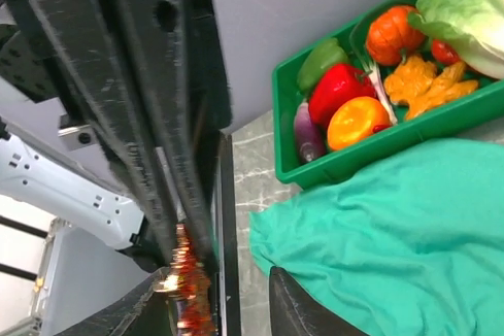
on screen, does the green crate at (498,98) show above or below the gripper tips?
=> In the image, the green crate at (498,98) is above the gripper tips.
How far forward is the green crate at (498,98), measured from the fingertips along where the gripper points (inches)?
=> Along the gripper's pointing direction, the green crate at (498,98) lies ahead of the fingertips by 11.8 inches.
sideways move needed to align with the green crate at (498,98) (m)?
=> The sideways correction needed to align the end effector with the green crate at (498,98) is 0.284 meters to the right.
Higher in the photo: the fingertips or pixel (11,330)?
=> The fingertips are higher in the photo.
